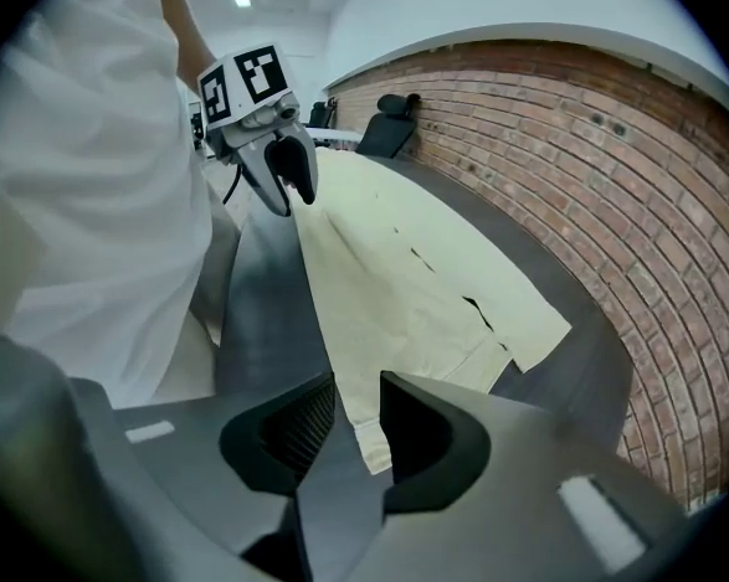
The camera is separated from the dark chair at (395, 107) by 81.0 centimetres.
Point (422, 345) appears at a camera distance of 18.0 centimetres.
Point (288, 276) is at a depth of 21.1 centimetres.
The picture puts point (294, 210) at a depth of 30.8 centimetres.
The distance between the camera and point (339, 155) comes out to 63.9 centimetres.
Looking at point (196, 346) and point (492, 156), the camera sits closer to point (196, 346).
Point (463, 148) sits 65.0 centimetres from the camera.
